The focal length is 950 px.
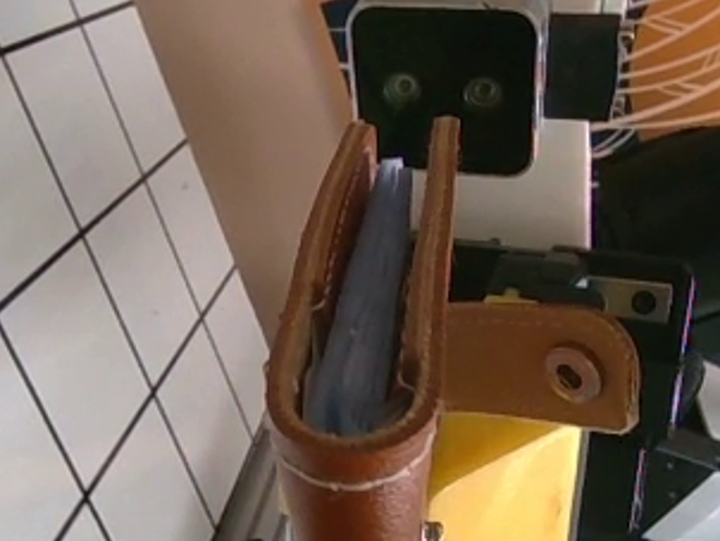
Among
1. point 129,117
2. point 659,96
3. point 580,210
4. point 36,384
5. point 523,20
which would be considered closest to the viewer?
point 523,20

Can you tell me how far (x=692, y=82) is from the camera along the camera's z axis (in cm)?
68.5

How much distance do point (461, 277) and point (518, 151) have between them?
3.2cm

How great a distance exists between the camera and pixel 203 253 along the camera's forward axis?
0.658m

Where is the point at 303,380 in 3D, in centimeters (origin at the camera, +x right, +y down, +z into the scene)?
(-0.5, 0.9, 8.1)

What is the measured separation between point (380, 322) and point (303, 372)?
0.011m

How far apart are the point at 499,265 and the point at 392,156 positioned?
3.6 centimetres

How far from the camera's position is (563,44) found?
20.7 cm

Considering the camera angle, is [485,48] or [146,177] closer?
[485,48]

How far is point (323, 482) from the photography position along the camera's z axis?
0.231ft

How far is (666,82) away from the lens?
0.687 m

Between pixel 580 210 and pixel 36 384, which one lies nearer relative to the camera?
pixel 580 210

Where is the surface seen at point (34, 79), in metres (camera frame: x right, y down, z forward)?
(-0.171, -0.100, 0.494)

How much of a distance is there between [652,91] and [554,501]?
1.878 feet

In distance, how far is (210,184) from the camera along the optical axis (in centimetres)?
72.2

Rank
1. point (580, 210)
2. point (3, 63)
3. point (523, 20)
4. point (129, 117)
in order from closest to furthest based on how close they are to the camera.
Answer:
point (523, 20), point (580, 210), point (3, 63), point (129, 117)

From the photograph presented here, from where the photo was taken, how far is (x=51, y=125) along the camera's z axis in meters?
0.499

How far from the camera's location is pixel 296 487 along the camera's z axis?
0.073m

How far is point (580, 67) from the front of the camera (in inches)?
8.23

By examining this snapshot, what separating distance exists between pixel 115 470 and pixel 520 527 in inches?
13.64

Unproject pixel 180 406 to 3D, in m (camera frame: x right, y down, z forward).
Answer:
(-0.108, 0.082, 0.563)

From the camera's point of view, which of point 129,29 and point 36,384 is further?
point 129,29
